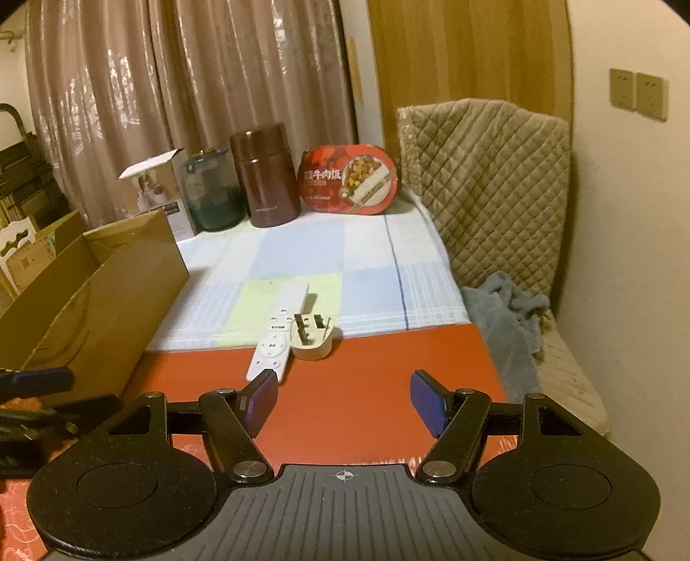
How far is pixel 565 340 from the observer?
2.627 ft

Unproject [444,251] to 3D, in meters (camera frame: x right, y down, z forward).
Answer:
(0.159, -0.074, 0.489)

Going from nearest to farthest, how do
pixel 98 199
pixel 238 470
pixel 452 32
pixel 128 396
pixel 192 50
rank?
pixel 238 470, pixel 128 396, pixel 452 32, pixel 192 50, pixel 98 199

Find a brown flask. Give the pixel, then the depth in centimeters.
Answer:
(268, 173), 55.5 centimeters

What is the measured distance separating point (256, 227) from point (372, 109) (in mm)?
416

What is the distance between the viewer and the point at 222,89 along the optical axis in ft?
4.016

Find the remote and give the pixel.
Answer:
(278, 328)

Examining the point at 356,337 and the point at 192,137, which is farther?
the point at 192,137

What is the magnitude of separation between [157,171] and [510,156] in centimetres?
74.1

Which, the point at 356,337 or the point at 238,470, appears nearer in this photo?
the point at 238,470

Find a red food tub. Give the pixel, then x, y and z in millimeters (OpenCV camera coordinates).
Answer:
[349, 179], at (12, -219, 570)

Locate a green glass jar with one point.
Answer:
(214, 190)

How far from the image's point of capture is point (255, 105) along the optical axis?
1238 mm

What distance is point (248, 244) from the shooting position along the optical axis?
1.866 feet

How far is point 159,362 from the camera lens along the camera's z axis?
0.355m

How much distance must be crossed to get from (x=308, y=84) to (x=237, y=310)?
1.267m

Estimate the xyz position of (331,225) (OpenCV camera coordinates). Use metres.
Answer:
(-0.022, -0.133, 0.578)

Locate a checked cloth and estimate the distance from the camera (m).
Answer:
(302, 263), 0.486 m

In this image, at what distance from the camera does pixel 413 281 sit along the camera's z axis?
1.353 feet

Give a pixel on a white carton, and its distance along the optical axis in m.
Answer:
(155, 190), 0.555 m

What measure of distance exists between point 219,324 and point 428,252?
0.309 meters

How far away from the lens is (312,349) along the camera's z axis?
0.321m

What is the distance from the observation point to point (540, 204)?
0.633 metres
